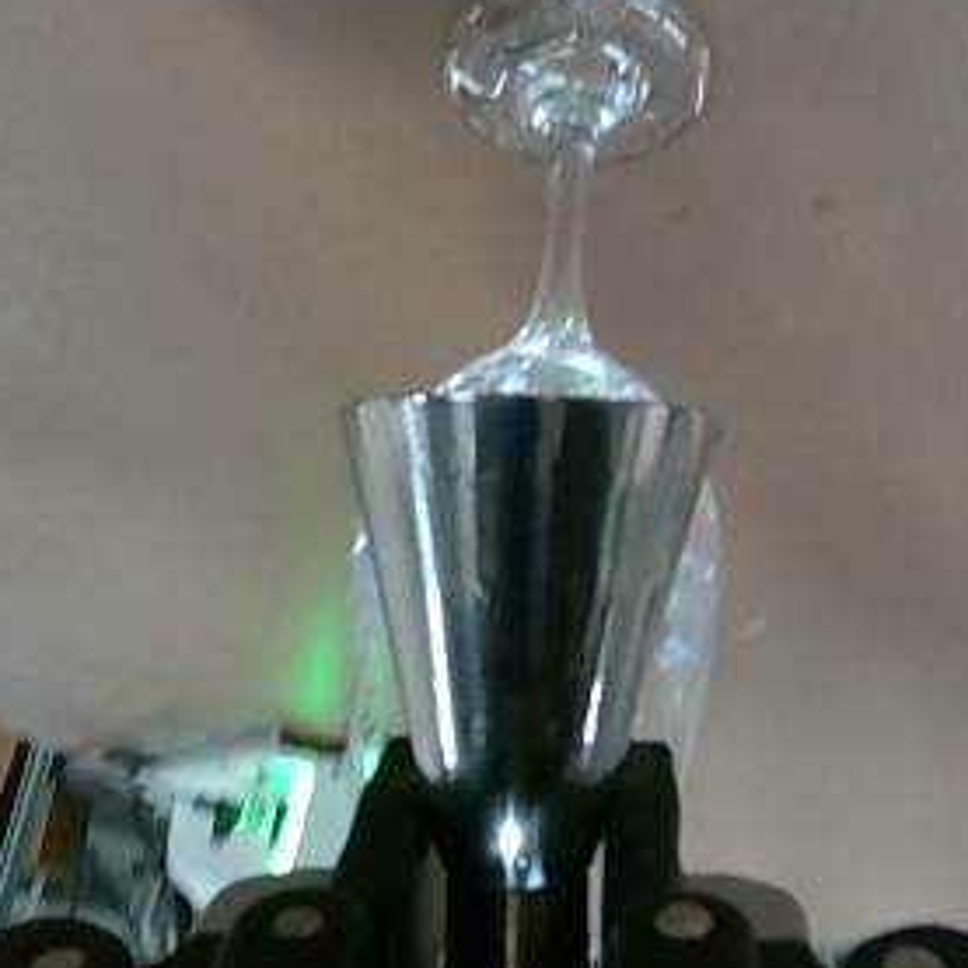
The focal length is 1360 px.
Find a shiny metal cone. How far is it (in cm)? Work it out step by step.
Position in the image: (522, 518)
Endpoints: (529, 400), (529, 889)
Size in pixels = 889 - 400 = 489 px
Real size ~ 5.0 cm
Distance = focal length * real size / size in pixels = 1360 * 5.0 / 489 = 13.9 cm
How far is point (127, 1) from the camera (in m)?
0.346
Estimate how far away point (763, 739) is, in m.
0.840
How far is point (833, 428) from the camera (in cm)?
51.1
